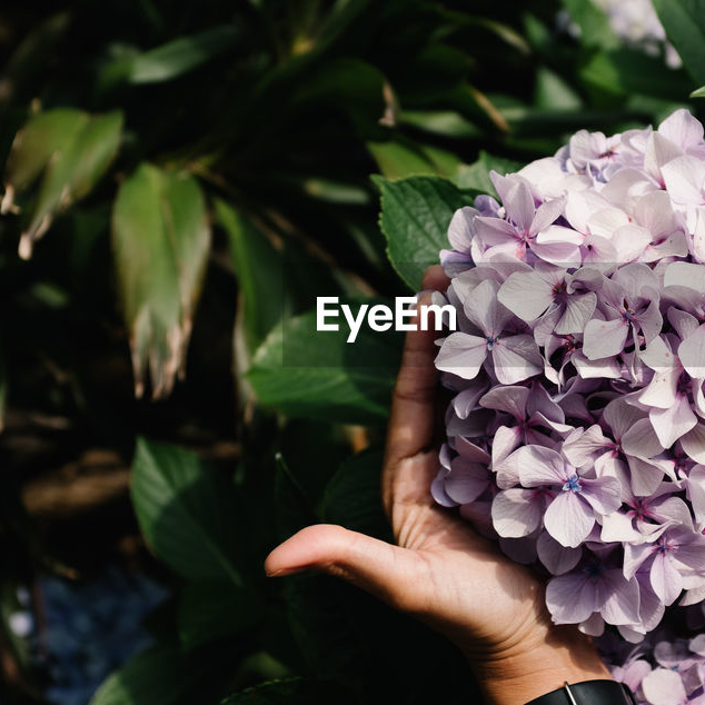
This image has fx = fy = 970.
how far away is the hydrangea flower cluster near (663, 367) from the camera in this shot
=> 30.5 centimetres
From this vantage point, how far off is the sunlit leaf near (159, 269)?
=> 60.7 centimetres
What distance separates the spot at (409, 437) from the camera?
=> 37.2 centimetres
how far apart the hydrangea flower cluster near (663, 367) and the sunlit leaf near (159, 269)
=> 40.3 centimetres
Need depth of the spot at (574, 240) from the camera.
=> 31.5 centimetres
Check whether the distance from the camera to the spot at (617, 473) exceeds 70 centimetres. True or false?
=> False
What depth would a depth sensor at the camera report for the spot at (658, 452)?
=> 30.9 centimetres
